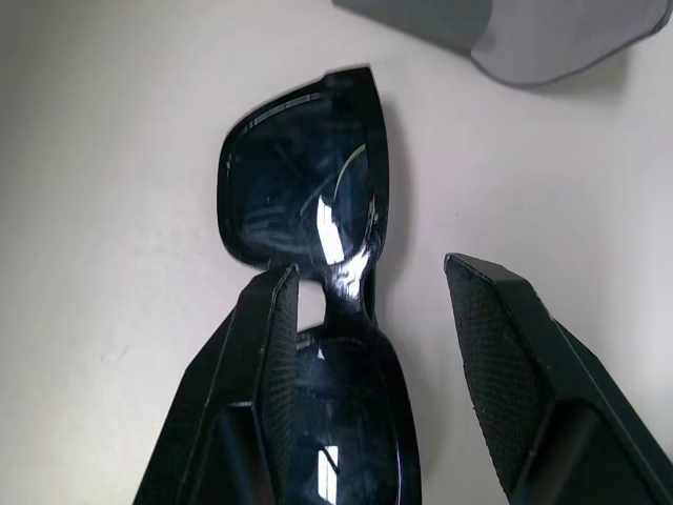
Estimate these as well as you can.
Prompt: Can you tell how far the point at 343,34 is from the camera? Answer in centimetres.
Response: 15.7

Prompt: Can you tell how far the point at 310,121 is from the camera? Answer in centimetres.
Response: 12.7

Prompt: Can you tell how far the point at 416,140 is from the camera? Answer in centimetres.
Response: 15.1

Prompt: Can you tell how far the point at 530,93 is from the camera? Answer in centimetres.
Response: 16.1

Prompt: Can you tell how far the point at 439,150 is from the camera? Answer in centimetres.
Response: 15.1

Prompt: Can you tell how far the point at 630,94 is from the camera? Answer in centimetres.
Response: 16.6

